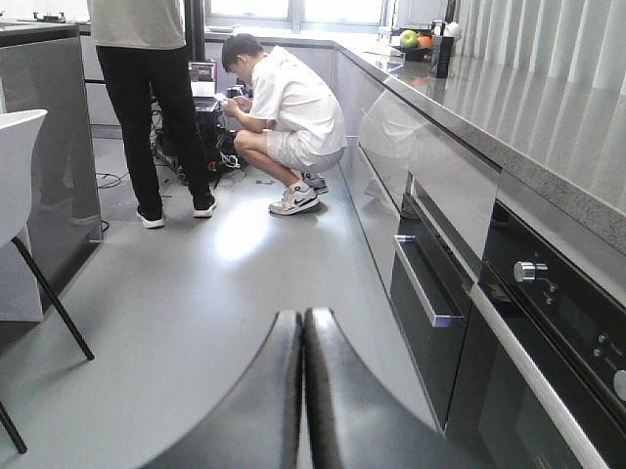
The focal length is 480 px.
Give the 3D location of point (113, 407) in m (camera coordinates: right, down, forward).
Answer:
(-0.532, 0.552, 1.385)

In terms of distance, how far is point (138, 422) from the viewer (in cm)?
133.8

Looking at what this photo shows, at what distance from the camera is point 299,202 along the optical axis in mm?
2576

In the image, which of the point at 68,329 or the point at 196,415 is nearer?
the point at 196,415

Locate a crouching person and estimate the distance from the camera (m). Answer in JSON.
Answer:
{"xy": [290, 108], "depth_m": 2.282}

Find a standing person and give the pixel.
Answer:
[147,98]

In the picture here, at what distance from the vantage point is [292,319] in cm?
11.2

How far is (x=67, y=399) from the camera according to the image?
140.5 cm

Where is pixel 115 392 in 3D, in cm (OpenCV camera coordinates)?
(-54.7, 52.8, 144.0)

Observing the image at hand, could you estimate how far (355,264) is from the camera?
2139 millimetres

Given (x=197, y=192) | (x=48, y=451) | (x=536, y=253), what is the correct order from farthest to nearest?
1. (x=197, y=192)
2. (x=48, y=451)
3. (x=536, y=253)

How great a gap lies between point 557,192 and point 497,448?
1.753ft

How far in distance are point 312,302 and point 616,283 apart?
135.2 cm

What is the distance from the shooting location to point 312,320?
0.361 feet

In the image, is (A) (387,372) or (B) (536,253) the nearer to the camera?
(B) (536,253)

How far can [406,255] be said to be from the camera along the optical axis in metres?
1.382

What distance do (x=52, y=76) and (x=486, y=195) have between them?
1467 mm

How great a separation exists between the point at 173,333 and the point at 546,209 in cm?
132.6

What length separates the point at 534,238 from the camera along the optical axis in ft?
2.466
